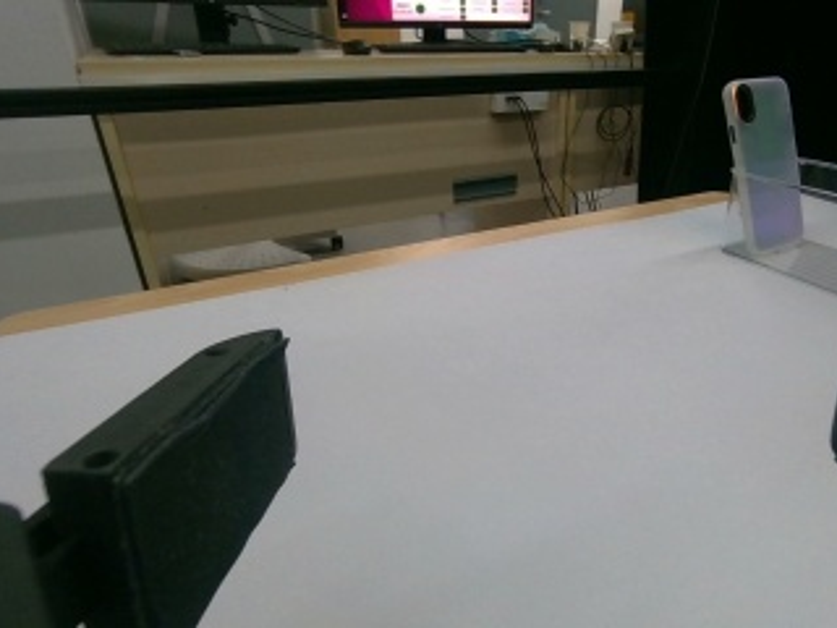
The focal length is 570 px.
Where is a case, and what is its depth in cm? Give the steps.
Location: (767, 163)
Opposite edges: (756, 80), (771, 249)
Size in pixels = sqrt((771 - 756)**2 + (249 - 80)**2) = 170 px
True size ~ 14.4 cm
Distance from the camera = focal length * true size / size in pixels = 570 * 14.4 / 170 = 48.3 cm
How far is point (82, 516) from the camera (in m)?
0.055
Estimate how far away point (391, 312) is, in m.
0.395
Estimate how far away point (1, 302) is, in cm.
117.6
